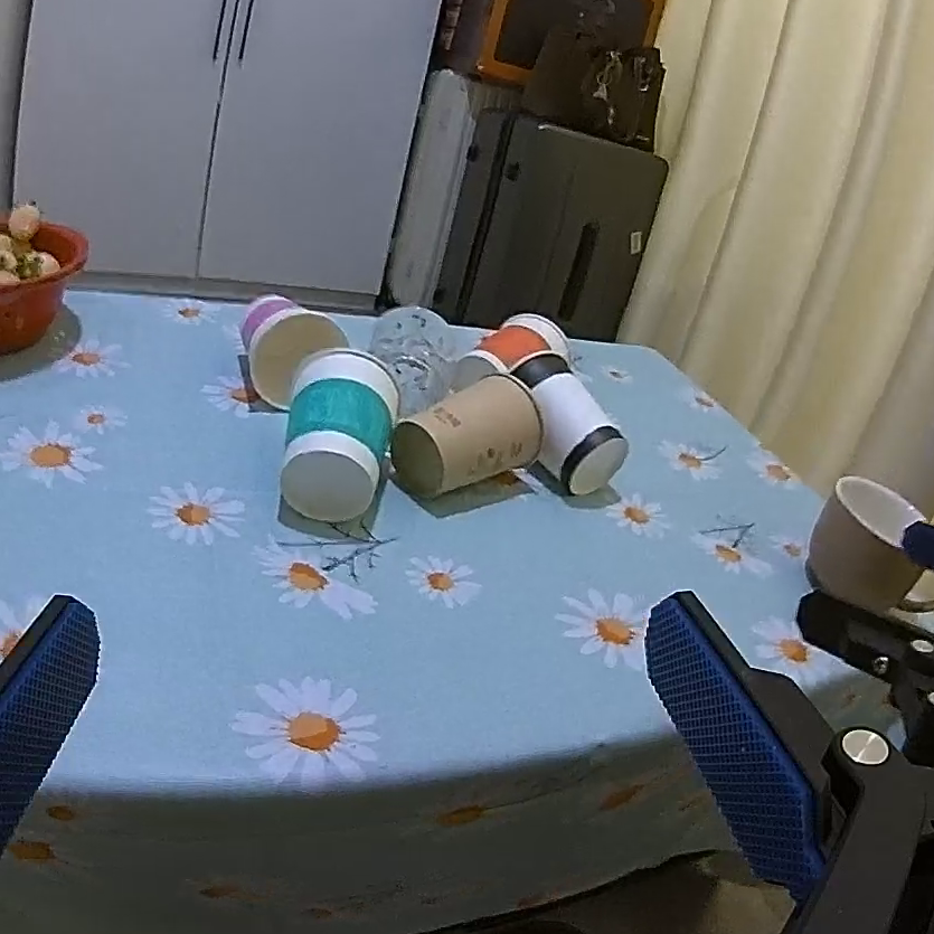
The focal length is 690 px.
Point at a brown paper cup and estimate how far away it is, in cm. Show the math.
Location: (482, 432)
Opposite edges: (449, 398), (479, 479)
Size in the image = sqrt((479 - 449)**2 + (479 - 398)**2) = 86 px
Actual size ~ 5.5 cm
Depth = focal length * actual size / size in the image = 690 * 5.5 / 86 = 44.1 cm
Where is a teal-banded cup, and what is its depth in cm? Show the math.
Location: (346, 396)
Opposite edges: (327, 522), (352, 350)
Size in the image = sqrt((352 - 327)**2 + (522 - 350)**2) = 174 px
Actual size ~ 11.0 cm
Depth = focal length * actual size / size in the image = 690 * 11.0 / 174 = 43.6 cm
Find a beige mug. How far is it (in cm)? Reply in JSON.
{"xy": [861, 563], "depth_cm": 38.6}
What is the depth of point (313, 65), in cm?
155.7
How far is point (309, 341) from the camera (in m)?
0.49
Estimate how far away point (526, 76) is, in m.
1.41
